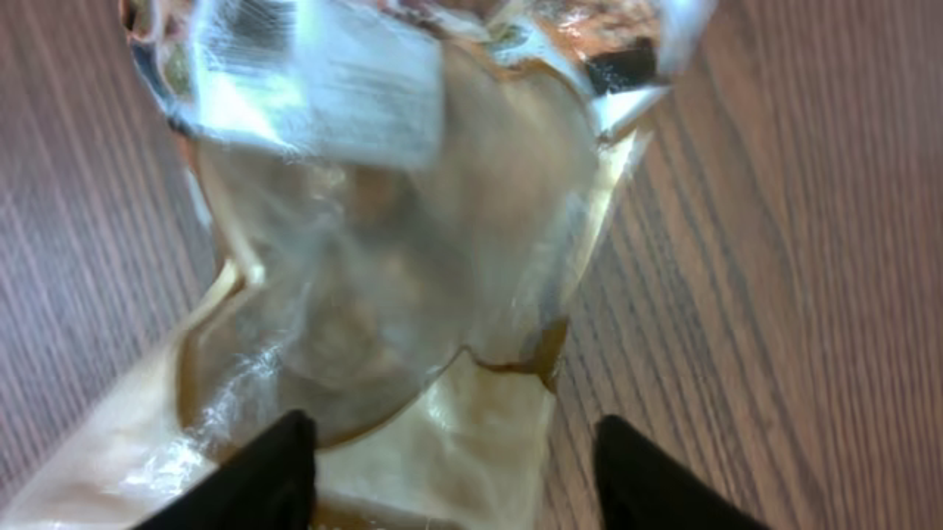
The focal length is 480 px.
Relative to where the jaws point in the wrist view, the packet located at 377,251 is 15mm up.
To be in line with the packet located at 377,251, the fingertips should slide 27mm left.
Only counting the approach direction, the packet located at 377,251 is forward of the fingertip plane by 59mm.
